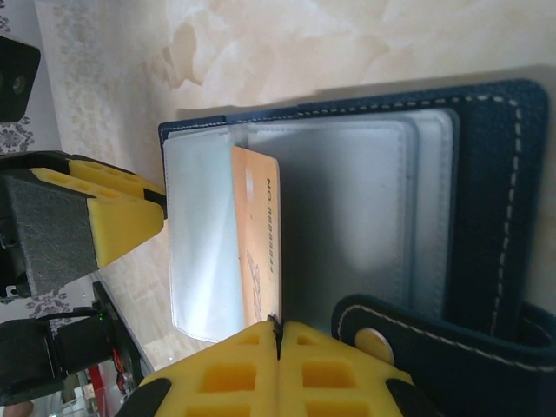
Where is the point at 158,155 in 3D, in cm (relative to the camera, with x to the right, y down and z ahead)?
(-7.3, -3.5, 20.9)

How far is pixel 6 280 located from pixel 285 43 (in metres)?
0.173

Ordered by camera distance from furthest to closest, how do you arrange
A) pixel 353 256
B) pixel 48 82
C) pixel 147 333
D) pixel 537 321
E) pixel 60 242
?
pixel 48 82, pixel 147 333, pixel 60 242, pixel 353 256, pixel 537 321

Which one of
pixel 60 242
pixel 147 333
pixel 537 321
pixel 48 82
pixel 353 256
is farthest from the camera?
pixel 48 82

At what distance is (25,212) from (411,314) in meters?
0.163

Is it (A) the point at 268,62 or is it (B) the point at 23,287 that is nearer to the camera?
(A) the point at 268,62

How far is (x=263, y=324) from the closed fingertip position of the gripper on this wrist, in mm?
9

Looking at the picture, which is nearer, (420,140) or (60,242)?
(420,140)

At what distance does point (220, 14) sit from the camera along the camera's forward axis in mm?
128

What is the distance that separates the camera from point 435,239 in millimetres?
74

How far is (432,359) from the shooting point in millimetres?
64

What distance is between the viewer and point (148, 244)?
0.871 ft

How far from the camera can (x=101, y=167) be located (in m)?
0.210

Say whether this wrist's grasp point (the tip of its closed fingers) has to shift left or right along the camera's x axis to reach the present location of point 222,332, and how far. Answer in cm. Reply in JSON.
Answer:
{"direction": "left", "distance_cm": 2.4}

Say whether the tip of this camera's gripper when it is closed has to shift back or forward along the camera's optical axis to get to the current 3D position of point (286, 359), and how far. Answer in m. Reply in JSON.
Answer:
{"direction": "back", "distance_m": 0.023}

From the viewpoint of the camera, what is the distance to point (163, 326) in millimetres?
276

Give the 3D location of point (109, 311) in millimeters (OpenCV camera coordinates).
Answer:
(-229, 134, 459)

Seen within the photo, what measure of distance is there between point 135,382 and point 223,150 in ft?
1.233

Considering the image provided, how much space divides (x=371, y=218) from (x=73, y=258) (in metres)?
0.144

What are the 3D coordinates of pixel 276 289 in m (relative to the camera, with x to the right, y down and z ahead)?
(0.000, 0.021, 0.091)

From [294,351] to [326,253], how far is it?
34 millimetres

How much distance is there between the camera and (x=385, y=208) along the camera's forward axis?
83 mm

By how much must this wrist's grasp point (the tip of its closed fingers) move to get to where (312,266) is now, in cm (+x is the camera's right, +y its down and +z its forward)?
(1.0, -1.9, 1.2)

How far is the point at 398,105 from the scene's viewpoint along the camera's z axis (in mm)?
77

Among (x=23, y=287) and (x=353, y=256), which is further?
(x=23, y=287)

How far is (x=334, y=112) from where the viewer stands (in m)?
0.091
